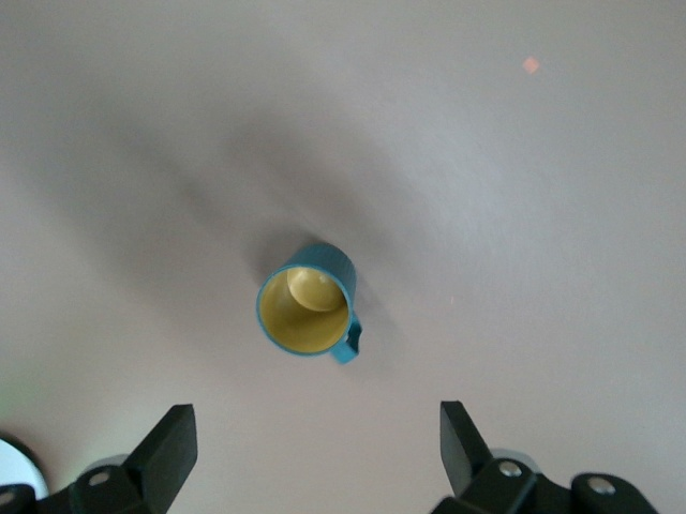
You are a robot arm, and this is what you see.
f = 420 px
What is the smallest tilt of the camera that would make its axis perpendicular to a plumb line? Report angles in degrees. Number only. 75
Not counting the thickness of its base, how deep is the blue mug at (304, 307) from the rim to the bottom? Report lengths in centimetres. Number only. 8.5
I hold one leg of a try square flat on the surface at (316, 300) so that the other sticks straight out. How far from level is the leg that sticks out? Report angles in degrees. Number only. 86
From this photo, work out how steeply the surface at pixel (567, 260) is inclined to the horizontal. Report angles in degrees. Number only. 0
